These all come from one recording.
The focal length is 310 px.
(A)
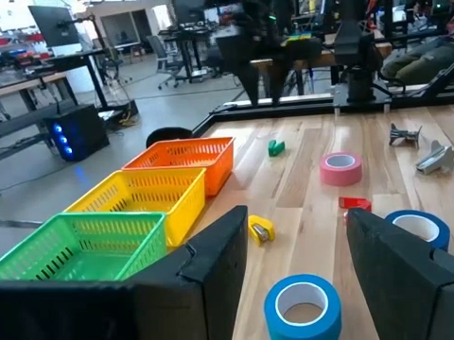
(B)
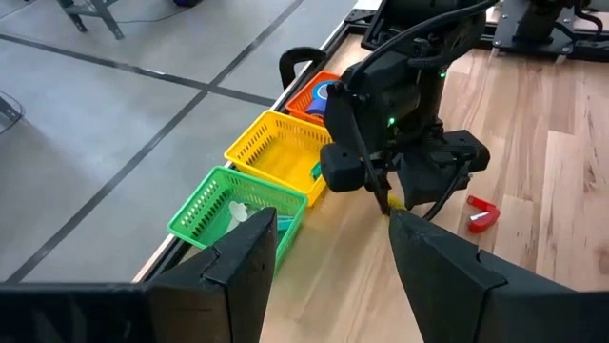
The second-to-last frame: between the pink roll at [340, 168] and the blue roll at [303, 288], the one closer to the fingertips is the blue roll.
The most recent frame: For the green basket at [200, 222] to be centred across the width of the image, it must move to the right.
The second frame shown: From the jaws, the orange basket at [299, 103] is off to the left as seen in the photo.
